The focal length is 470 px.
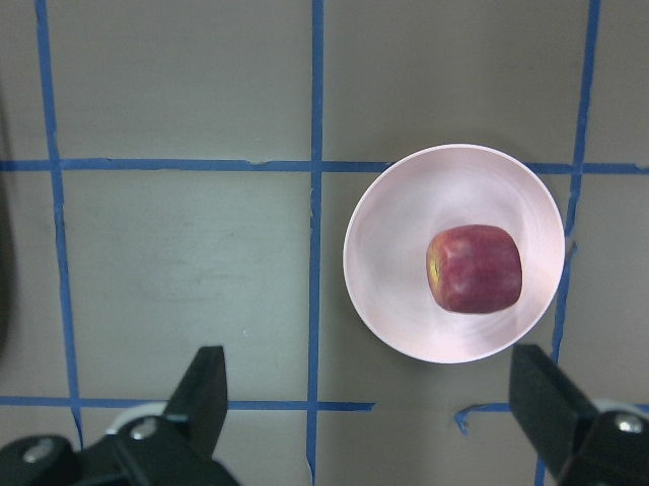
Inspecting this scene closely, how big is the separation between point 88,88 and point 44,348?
0.834ft

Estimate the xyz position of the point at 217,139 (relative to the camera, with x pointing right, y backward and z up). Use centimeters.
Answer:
(-10.3, -42.6, 9.2)

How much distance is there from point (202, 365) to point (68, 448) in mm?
39

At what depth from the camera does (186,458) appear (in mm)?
87

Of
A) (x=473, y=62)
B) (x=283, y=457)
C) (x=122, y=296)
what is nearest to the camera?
(x=473, y=62)

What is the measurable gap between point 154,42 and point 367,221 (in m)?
0.242

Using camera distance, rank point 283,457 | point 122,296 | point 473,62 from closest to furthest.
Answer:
point 473,62
point 122,296
point 283,457

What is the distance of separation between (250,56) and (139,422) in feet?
1.220

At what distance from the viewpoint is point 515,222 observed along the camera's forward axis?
434mm

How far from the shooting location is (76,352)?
0.465 meters

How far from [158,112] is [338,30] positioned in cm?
17.3

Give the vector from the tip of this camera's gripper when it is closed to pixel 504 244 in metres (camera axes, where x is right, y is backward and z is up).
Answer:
(0.124, -0.215, 0.036)

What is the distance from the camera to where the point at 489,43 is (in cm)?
41.0

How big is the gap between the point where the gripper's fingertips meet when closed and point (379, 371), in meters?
0.325

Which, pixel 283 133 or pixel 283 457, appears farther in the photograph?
pixel 283 457

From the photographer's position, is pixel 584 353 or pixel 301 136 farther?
pixel 584 353

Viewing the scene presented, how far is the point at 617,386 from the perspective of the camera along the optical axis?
1.555 ft

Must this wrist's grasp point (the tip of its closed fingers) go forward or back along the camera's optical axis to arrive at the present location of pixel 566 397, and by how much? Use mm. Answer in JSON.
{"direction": "back", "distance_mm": 47}

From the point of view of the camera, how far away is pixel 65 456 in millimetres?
93

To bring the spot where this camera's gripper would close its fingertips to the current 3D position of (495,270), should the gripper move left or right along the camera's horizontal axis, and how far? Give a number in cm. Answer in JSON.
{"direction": "right", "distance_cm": 11.4}

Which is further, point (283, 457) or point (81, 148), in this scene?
point (283, 457)

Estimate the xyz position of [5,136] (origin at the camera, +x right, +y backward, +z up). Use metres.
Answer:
(-0.294, -0.424, 0.095)

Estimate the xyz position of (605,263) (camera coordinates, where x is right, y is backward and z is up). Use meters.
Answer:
(0.259, -0.450, -0.021)

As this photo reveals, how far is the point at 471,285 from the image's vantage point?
36.8 centimetres

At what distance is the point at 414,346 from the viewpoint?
1.442ft

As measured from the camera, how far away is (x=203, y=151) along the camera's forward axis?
0.428m

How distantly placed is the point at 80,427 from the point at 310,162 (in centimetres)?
35.6
